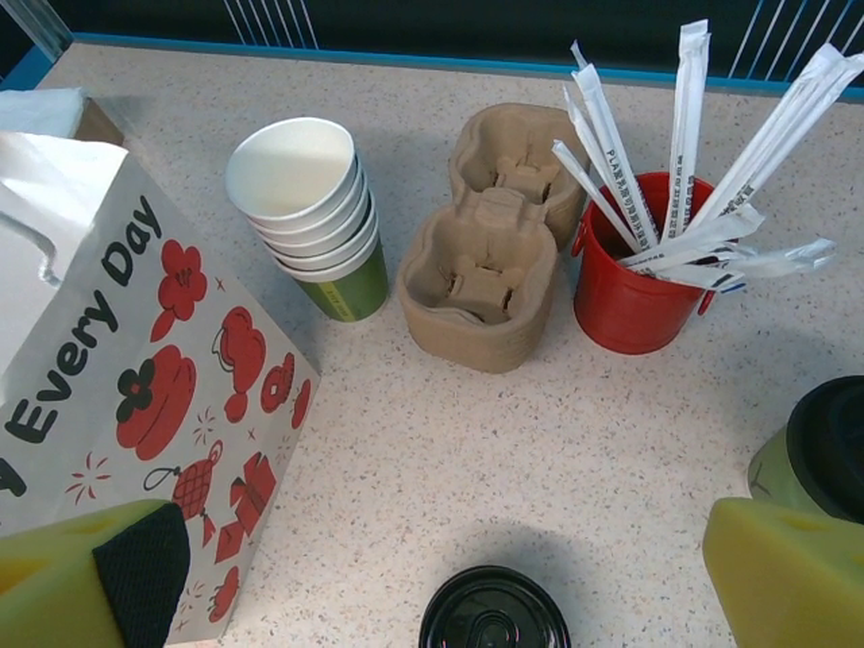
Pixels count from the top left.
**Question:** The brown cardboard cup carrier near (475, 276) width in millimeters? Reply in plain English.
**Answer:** My estimate is 96 mm.

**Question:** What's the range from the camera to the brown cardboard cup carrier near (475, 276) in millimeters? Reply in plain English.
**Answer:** 414 mm, roughly.

